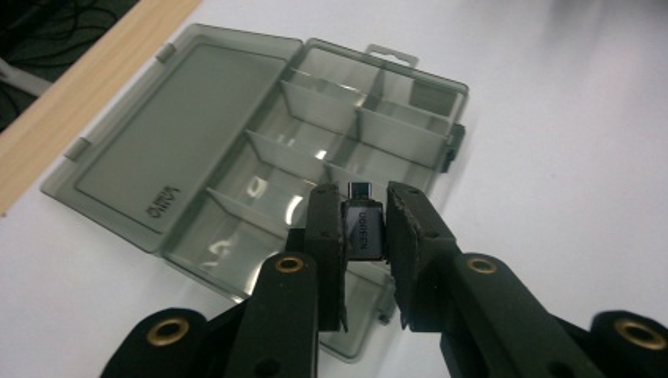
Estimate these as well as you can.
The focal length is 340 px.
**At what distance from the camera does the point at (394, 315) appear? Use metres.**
0.219 metres or so.

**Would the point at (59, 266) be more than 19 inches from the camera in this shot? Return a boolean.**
False

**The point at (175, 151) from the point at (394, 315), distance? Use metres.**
Roughly 0.210 metres in a straight line.

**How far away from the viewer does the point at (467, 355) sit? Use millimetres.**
Approximately 57 millimetres.

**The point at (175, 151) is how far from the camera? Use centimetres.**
Its depth is about 27.8 centimetres.

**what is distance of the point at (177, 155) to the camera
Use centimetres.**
Maybe 27.6 centimetres.

